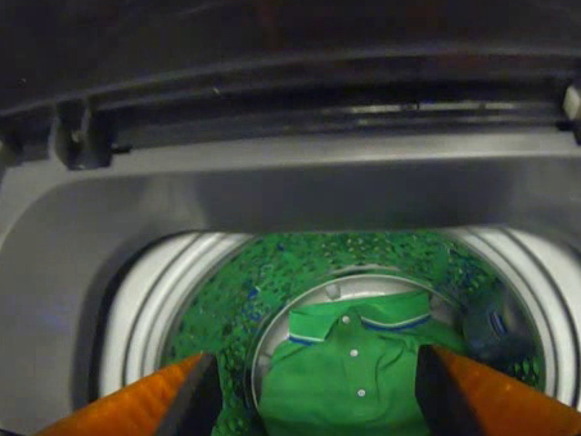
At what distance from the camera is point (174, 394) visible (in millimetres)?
117

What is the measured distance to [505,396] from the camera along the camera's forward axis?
0.100 metres

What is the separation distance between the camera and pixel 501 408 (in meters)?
0.094

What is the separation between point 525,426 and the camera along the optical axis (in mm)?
82

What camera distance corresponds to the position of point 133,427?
0.308 ft

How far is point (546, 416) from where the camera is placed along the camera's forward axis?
8.3cm

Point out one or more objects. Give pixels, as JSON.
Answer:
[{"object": "perforated drum", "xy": [238, 310]}, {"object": "green polo shirt", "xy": [347, 386]}]
